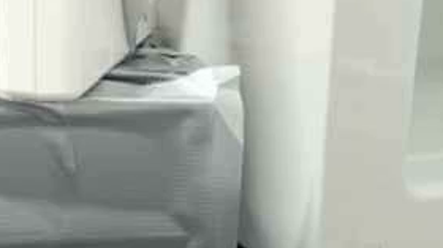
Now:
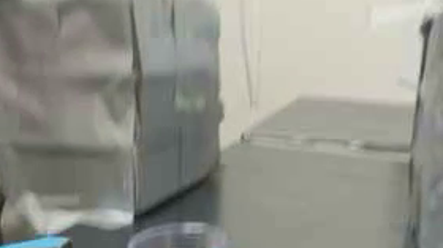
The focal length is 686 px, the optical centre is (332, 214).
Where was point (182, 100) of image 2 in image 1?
out of view
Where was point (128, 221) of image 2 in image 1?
out of view
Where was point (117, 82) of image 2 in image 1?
out of view
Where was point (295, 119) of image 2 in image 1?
out of view
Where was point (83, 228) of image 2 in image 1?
out of view
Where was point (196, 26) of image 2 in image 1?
out of view
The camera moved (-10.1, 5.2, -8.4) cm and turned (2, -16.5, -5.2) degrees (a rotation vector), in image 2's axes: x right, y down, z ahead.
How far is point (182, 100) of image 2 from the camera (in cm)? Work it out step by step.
In image 1: out of view, so can't triangulate
Estimated depth ≈ 38.7 cm
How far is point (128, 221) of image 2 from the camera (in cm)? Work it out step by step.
In image 1: out of view, so can't triangulate
Estimated depth ≈ 35.6 cm
